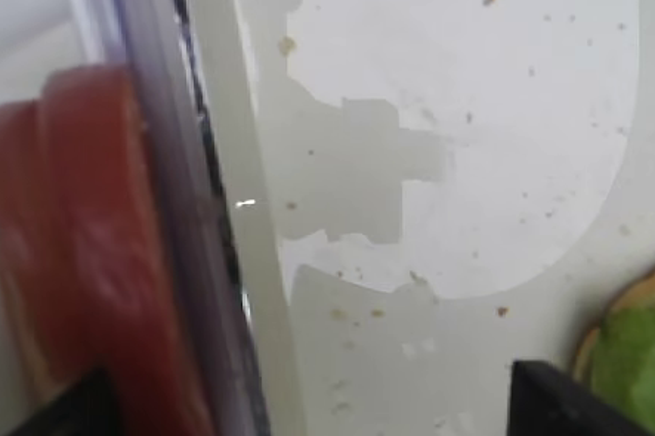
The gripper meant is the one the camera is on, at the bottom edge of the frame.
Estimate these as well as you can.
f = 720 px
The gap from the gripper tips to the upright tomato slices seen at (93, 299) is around 42 mm.
